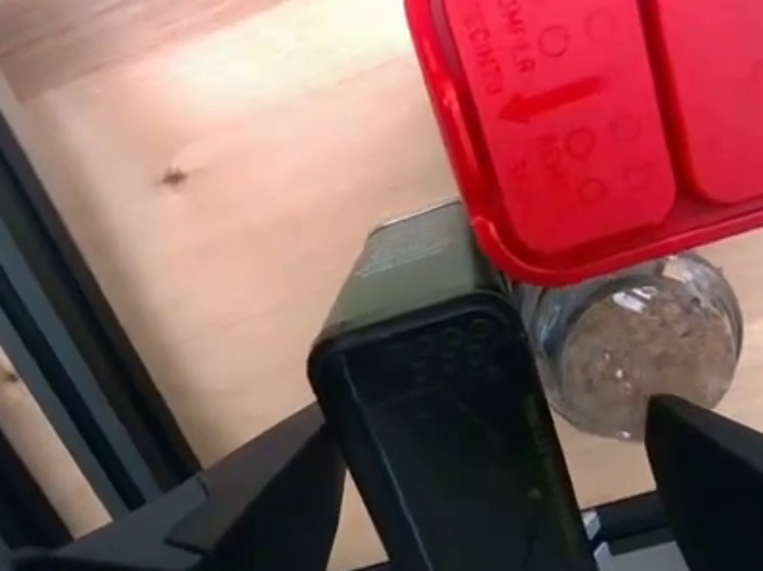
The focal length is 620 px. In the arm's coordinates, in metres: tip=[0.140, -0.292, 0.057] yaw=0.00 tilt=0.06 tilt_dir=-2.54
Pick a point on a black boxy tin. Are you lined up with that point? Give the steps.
Black boxy tin: pixel (421, 363)
Spot straight below the gripper: (490, 423)
Gap right in the picture ≈ -0.011 m
Gap up in the picture ≈ 0.018 m
Picture right, in the arm's axes = (cos(yaw), sin(yaw)) = (cos(0.00), sin(0.00)) = (1.000, 0.000)
Picture up, in the arm's axes = (-sin(yaw), cos(yaw)) = (0.000, 1.000)
Move = gap right × picture right + gap up × picture up = -0.011 × (1.000, 0.000) + 0.018 × (0.000, 1.000) = (-0.011, 0.018) m
New position = tip + move = (0.140, -0.292) + (-0.011, 0.018) = (0.129, -0.274) m
Distance to move = √((-0.011)² + 0.018²) = 0.021 m
Lined up (within 0.02 m)? 0.021 ≥ 0.02, so no
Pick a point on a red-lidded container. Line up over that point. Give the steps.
Red-lidded container: pixel (677, 102)
Spot straight below the gripper: (490, 423)
Gap right in the picture ≈ 0.021 m
Gap up in the picture ≈ 0.054 m
Picture right, in the arm's axes = (cos(yaw), sin(yaw)) = (cos(0.00), sin(0.00)) = (1.000, 0.000)
Picture up, in the arm's axes = (-sin(yaw), cos(yaw)) = (0.000, 1.000)
Move = gap right × picture right + gap up × picture up = 0.021 × (1.000, 0.000) + 0.054 × (0.000, 1.000) = (0.021, 0.054) m
New position = tip + move = (0.140, -0.292) + (0.021, 0.054) = (0.161, -0.238) m
Distance to move = √(0.021² + 0.054²) = 0.058 m
Lined up before moving (within 0.02 m)? 0.058 ≥ 0.02, so no
